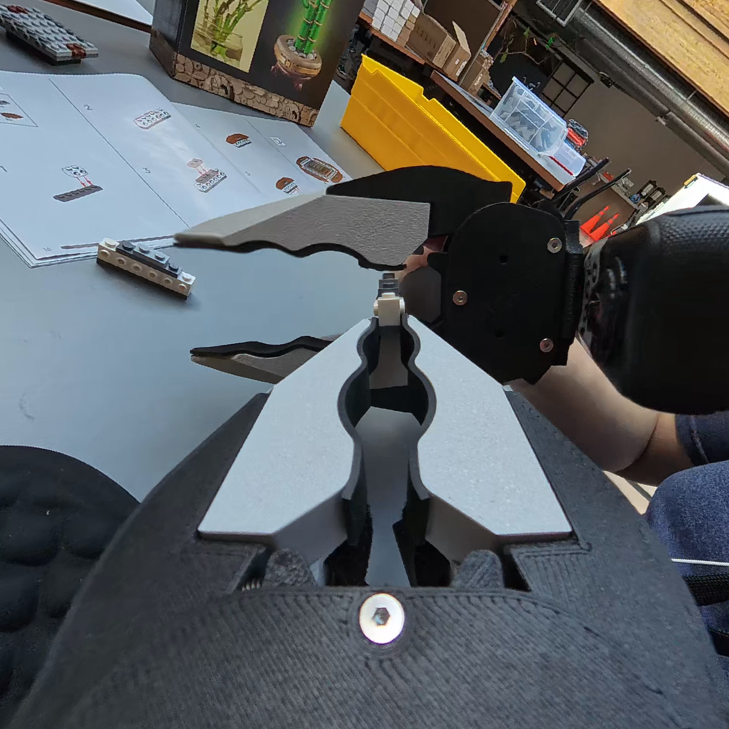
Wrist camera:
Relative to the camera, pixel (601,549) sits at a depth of 6 centimeters.
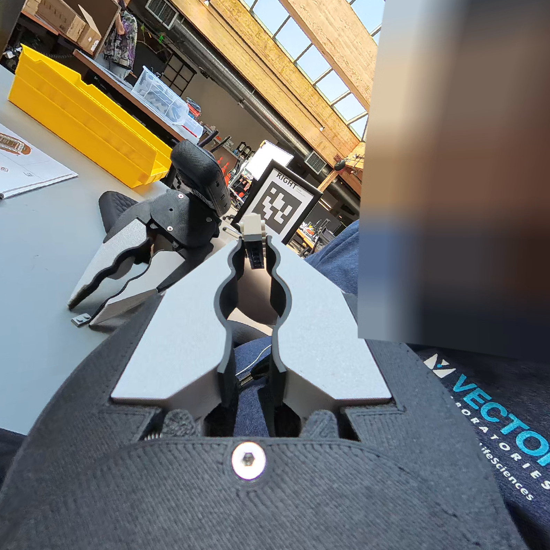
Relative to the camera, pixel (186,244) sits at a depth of 28 centimeters.
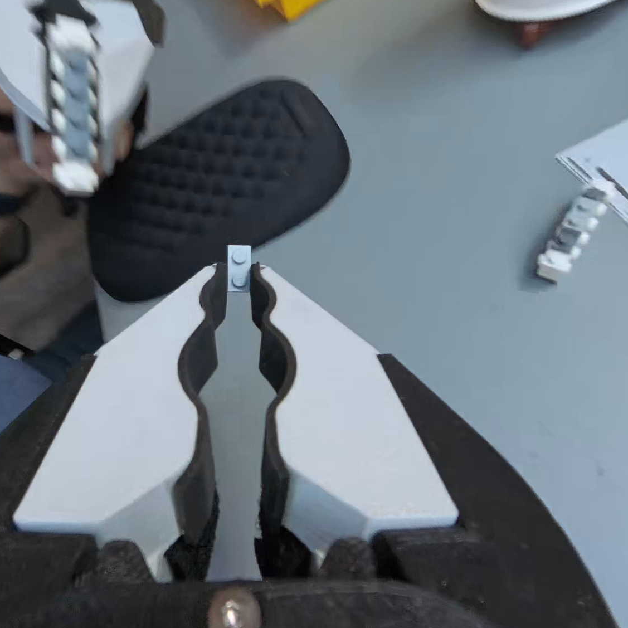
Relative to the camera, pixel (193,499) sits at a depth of 7 centimeters.
